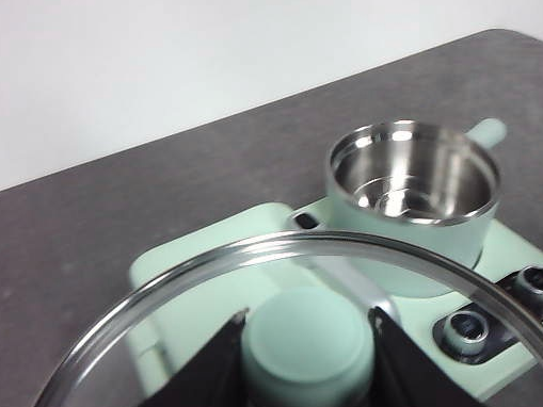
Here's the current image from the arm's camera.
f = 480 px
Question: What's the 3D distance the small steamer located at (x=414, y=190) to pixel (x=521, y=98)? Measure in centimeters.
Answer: Roughly 42.0 cm.

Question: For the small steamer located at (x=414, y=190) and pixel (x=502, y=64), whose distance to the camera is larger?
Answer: Pixel (x=502, y=64) is further away.

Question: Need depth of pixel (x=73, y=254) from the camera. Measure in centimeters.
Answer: Roughly 58.3 cm from the viewpoint.

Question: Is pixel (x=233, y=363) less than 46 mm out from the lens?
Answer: Nope

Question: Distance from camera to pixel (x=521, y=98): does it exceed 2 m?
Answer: Nope

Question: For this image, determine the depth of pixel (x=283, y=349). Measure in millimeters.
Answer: Close to 101 mm.

